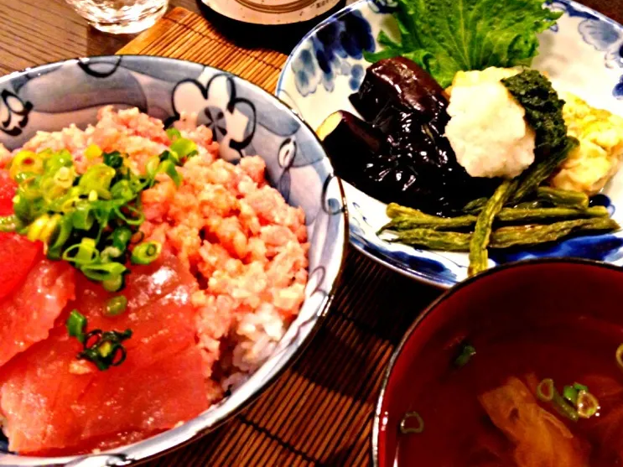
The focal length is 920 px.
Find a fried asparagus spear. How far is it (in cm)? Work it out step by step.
Position in the image: (505, 234)
Opposite edges: (397, 241), (617, 225)
Size in the image = sqrt((617 - 397)^2 + (241 - 225)^2) = 221 px
Actual size ≈ 8.5 cm
Depth = focal length * actual size / size in the image = 920 * 8.5 / 221 = 35.4 cm
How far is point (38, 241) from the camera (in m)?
0.265
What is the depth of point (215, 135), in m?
0.317
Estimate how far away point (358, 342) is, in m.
0.328
